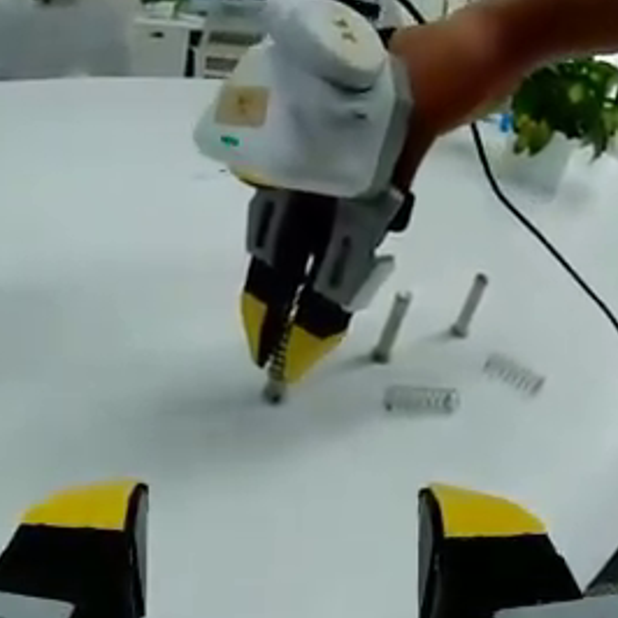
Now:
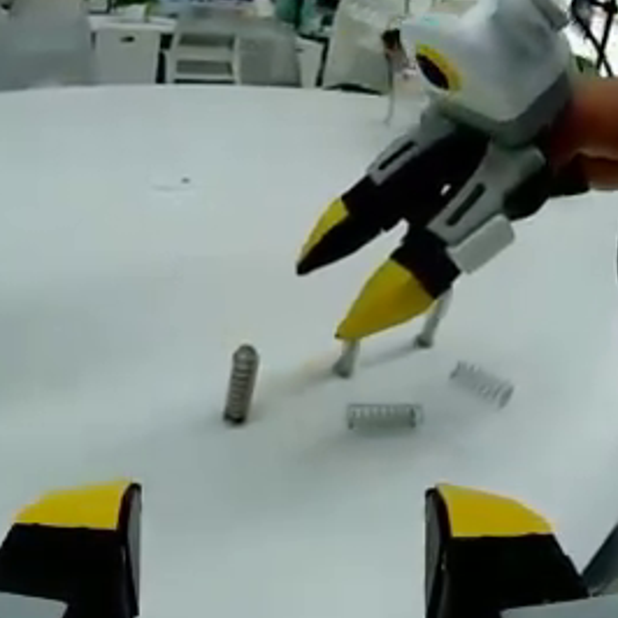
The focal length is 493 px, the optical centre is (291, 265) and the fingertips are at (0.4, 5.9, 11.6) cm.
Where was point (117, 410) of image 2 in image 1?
[144, 391]
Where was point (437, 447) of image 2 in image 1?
[469, 431]
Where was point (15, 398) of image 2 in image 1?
[40, 378]
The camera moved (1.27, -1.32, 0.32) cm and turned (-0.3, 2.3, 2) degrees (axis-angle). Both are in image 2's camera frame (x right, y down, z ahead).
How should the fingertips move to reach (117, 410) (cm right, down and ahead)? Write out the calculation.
In image 1: (144, 391)
Lens distortion: too large to triangulate
Depth ≈ 28.8 cm
Right of the camera ≈ -11.0 cm
Down from the camera ≈ 9.1 cm
From the fingertips = (right, down, depth) − fingertips = (-11.0, 9.1, 28.8) − (0.4, 5.9, 11.6) = (-11.4, 3.2, 17.2) cm
Would closing now pinch that exact spot? no
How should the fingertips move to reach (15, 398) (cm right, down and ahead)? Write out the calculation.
In image 1: (40, 378)
Lens distortion: too large to triangulate
Depth ≈ 27.4 cm
Right of the camera ≈ -17.8 cm
Down from the camera ≈ 8.6 cm
From the fingertips = (right, down, depth) − fingertips = (-17.8, 8.6, 27.4) − (0.4, 5.9, 11.6) = (-18.2, 2.7, 15.8) cm
Would closing now pinch that exact spot? no
